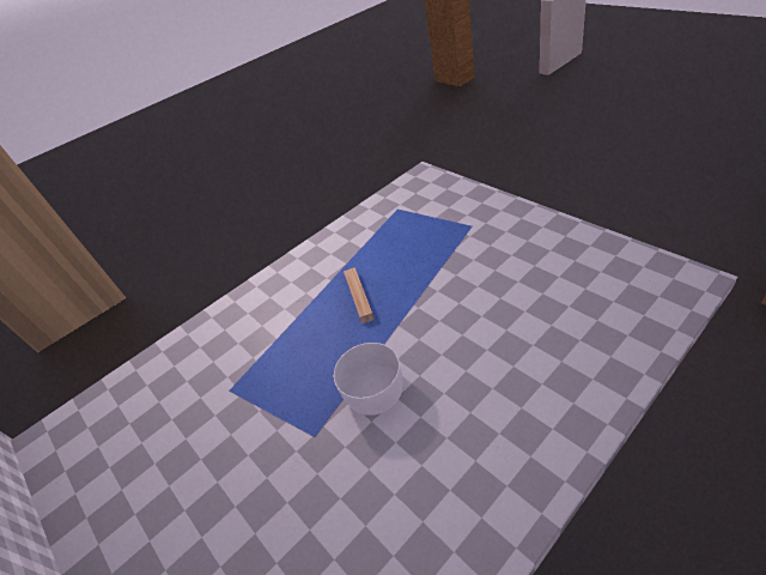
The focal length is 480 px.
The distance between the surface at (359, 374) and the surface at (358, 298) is 173 millimeters.
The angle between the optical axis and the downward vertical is 47°.
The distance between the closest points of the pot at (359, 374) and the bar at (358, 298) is 104 millimeters.
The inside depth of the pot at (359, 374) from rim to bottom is 56 millimeters.
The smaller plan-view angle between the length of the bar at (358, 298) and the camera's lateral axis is 74°.
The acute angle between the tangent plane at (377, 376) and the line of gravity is 90°.
